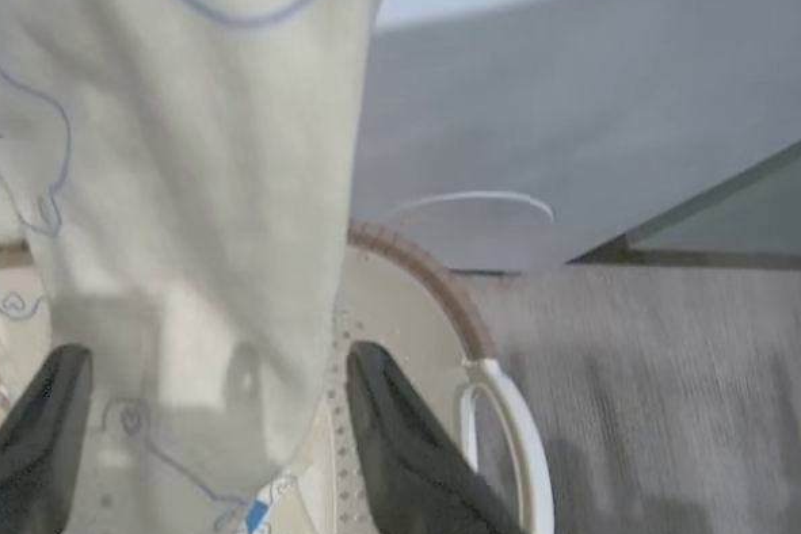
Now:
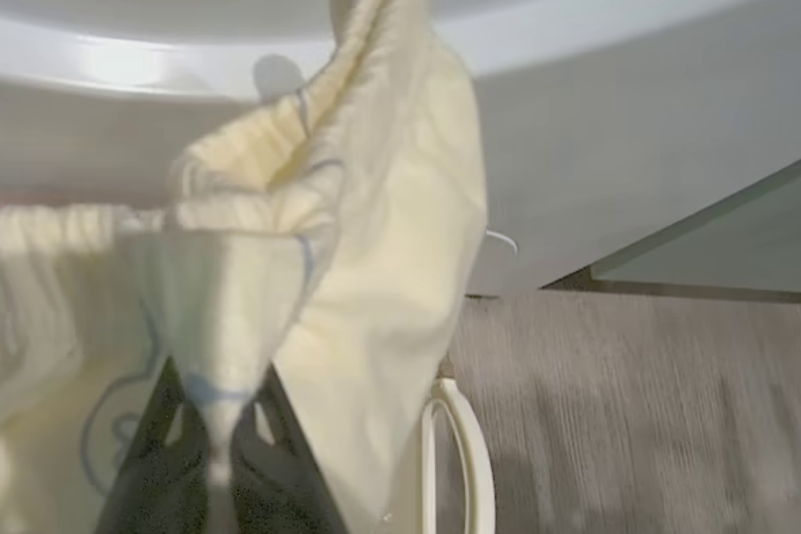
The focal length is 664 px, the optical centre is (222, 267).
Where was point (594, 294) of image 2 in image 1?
[621, 268]
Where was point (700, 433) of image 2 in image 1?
[739, 411]
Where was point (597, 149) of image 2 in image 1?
[658, 89]
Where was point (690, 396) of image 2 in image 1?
[727, 372]
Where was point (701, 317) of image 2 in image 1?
[733, 289]
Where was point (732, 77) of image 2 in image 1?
out of view
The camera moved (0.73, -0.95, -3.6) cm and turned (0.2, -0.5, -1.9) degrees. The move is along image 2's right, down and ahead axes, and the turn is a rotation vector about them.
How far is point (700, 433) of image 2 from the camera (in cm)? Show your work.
Match in image 1: (739, 411)
Lens distortion: too large to triangulate
Depth ≈ 50.1 cm
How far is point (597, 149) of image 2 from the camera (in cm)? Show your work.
Match in image 1: (658, 89)
Lens distortion: too large to triangulate
Depth ≈ 26.7 cm
